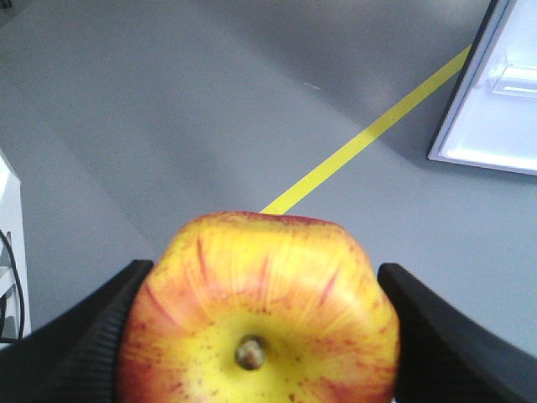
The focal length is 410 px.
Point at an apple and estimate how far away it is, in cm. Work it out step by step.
Pixel: (260, 308)
Edge pixels: (131, 307), (393, 307)
Span in the image = 393 - 131 = 262 px
True span ≈ 6.2 cm
Distance = focal length × true span / span in the image = 410 × 6.2 / 262 = 9.7 cm
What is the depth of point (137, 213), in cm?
129.0
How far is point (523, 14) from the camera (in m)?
0.83
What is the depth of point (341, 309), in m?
0.09
